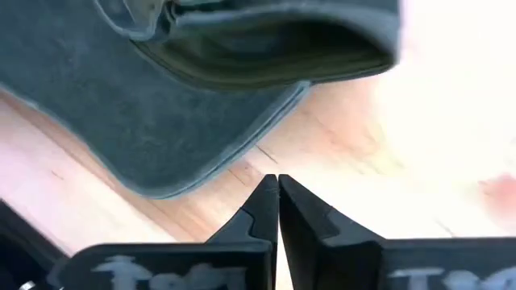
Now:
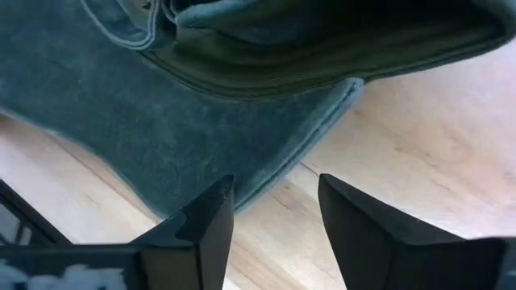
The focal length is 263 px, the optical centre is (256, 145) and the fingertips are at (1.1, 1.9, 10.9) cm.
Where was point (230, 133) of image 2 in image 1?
[205, 117]
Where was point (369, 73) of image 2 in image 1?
[315, 79]
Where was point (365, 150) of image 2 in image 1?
[307, 138]
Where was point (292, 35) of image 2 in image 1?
[261, 48]
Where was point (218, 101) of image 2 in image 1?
[198, 91]
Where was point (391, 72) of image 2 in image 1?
[329, 80]
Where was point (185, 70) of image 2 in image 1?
[172, 63]
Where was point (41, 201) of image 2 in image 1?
out of view
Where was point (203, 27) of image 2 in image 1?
[195, 31]
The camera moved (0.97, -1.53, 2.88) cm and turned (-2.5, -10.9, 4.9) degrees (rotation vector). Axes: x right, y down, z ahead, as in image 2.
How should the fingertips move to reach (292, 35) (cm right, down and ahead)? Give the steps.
In image 1: (261, 48)
Lens distortion: small
With the camera's turn undone = (261, 48) rotated by (2.5, 10.9, -4.9) degrees = (303, 30)
Parallax in x = 303 - 292 = 11 px
Pixels from centre = 303 - 256 = 47 px
Depth = (focal length × move right - pixels from centre × move ahead) / parallax = (263 × 0.97 - 47 × 2.88) / 11 = (255.11 - 135.36) / 11 = 119.75 / 11 = 10.9 cm
Right of the camera = (x - centre x) × depth / focal length = (292 - 256) × 10.9 / 263 = 1.5 cm
Down from the camera = (y - centre y) × depth / focal length = (35 - 145) × 10.9 / 263 = -4.6 cm
Offset = (right, down, depth) - fingertips = (1.5, -4.6, 10.9) - (1.1, 1.9, 10.9) = (0.4, -6.5, 0.0) cm
Is that point where the fingertips would close? no
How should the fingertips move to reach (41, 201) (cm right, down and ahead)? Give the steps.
In image 1: out of view, so can't triangulate
Estimated depth ≈ 19.0 cm
Right of the camera ≈ -15.8 cm
Down from the camera ≈ 4.1 cm
Offset = (right, down, depth) - fingertips = (-15.8, 4.1, 19.0) - (1.1, 1.9, 10.9) = (-16.9, 2.2, 8.1) cm
Is that point where the fingertips would close? no
